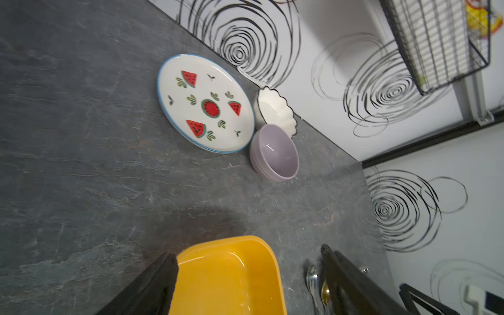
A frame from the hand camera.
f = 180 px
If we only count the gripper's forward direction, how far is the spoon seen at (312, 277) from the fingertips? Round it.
I'd say 17 centimeters.
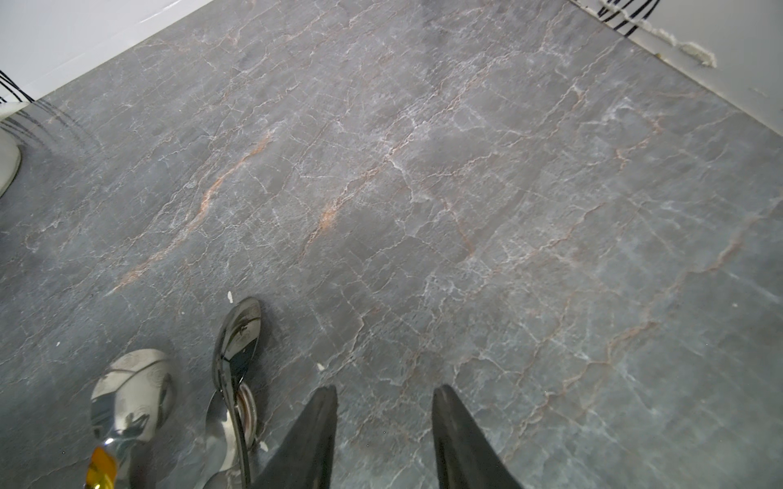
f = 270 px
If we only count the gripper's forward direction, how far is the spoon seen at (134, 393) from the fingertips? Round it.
I'd say 6 centimeters.
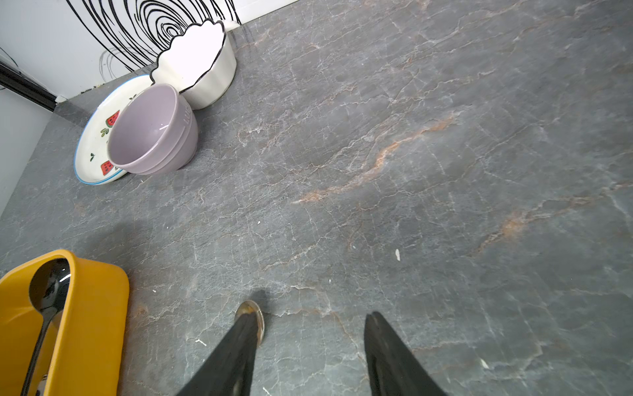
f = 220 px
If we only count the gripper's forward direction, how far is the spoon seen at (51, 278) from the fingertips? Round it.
I'd say 13 centimeters.
